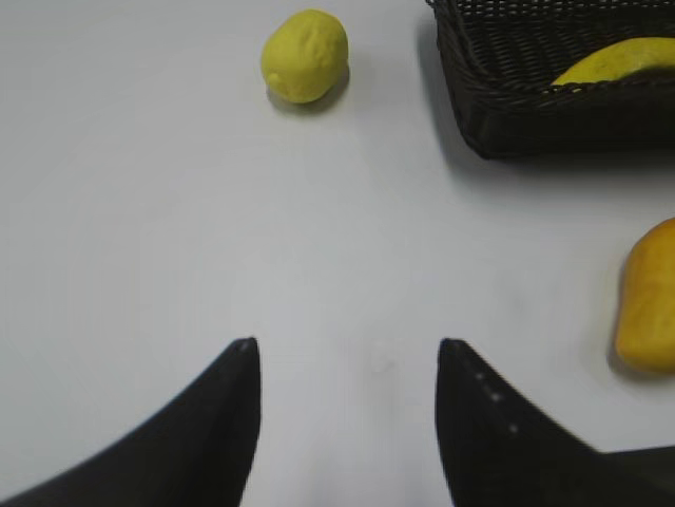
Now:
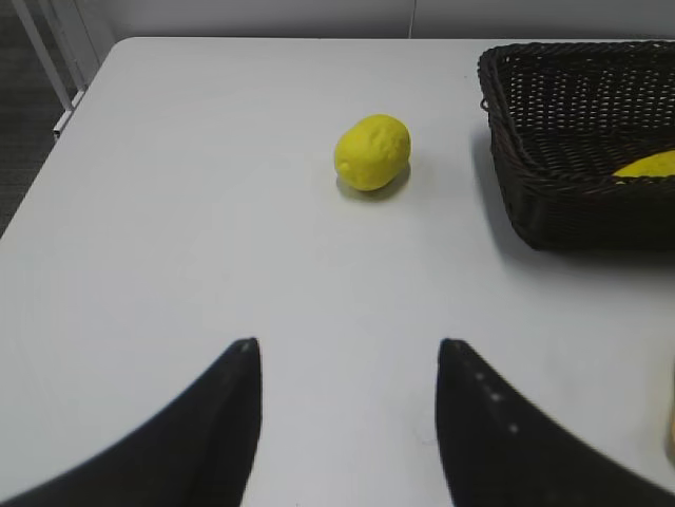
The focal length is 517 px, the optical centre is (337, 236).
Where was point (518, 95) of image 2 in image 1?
out of view
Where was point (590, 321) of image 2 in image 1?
[538, 235]
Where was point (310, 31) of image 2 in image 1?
out of view
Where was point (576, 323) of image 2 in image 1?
[525, 238]
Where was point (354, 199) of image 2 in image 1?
[289, 113]
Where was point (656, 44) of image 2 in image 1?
out of view
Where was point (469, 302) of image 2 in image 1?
[418, 224]
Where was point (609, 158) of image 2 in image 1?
[563, 48]
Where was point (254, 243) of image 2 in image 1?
[181, 174]
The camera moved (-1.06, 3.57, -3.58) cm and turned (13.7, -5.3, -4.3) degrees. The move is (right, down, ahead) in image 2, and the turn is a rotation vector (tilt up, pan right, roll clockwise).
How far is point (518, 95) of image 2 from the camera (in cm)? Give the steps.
In image 1: out of view, so can't triangulate
Depth ≈ 49.8 cm
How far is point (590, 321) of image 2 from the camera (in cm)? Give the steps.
In image 1: (538, 235)
Lens distortion: small
Corrected for the turn = (538, 235) rotated by (-13.7, 5.3, 4.3) degrees = (598, 382)
Disparity in y = 382 - 321 = 61 px
Pixels from centre = 382 - 236 = 146 px
Depth = (focal length * move down - pixels from centre * move ahead) / disparity = (517 * 3.57 - 146 * (-3.58)) / 61 = (1845.69 - (-522.68)) / 61 = 2368.37 / 61 = 38.8 cm
